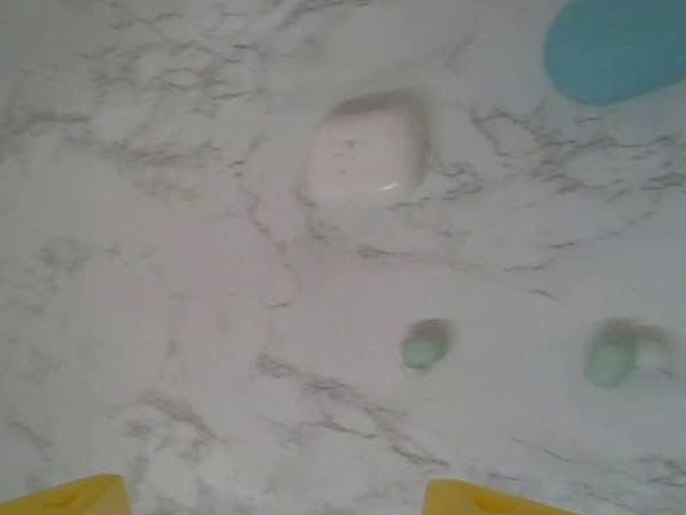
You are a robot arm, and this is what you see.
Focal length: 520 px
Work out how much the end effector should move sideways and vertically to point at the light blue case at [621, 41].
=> 11.9cm to the right, then 7.5cm up
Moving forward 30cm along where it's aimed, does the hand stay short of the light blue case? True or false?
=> false
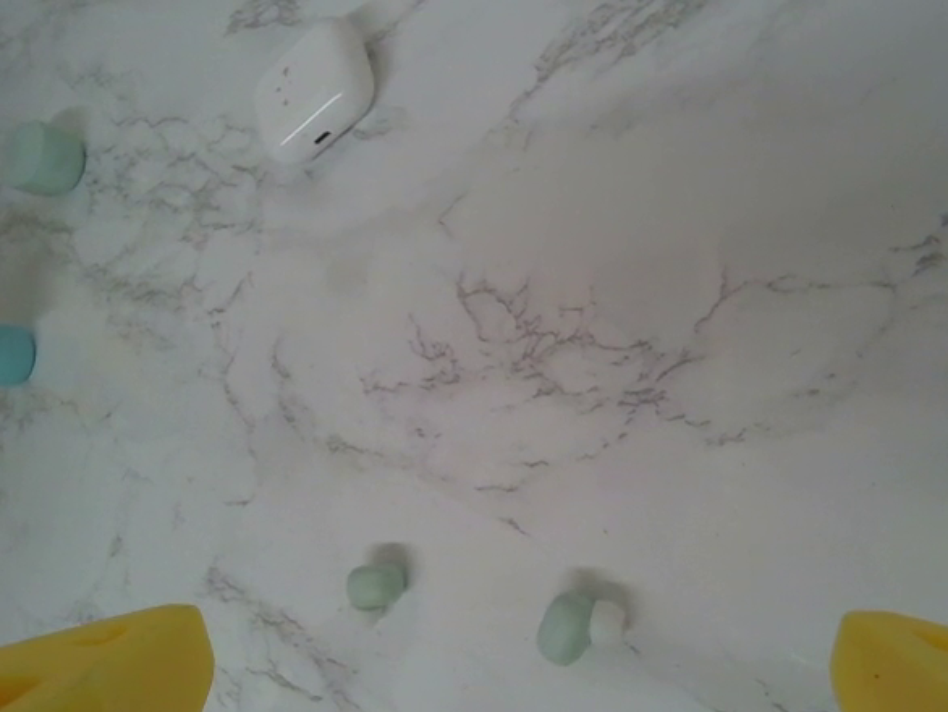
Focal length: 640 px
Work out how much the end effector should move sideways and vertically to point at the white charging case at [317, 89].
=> 8.1cm to the left, then 7.1cm up
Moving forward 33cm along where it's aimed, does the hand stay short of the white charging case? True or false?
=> false
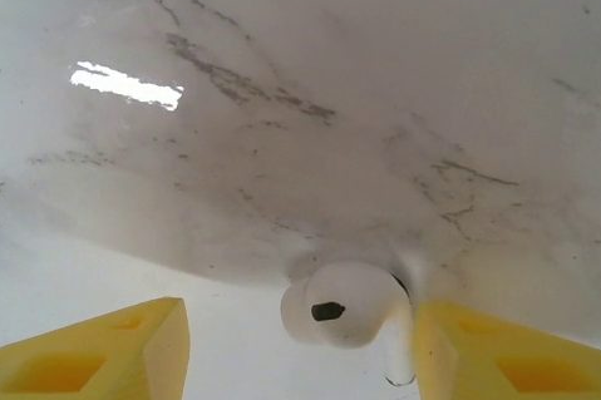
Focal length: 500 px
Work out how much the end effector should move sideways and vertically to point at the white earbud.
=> 0.7cm to the right, then 0.5cm up
